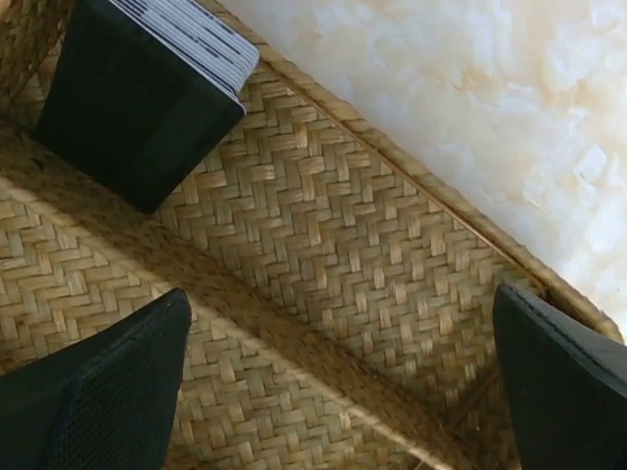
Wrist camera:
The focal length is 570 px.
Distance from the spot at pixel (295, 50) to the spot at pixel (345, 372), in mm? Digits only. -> 137
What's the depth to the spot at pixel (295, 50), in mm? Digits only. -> 235
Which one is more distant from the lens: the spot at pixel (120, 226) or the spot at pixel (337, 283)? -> spot at pixel (337, 283)
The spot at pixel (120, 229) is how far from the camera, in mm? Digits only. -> 209
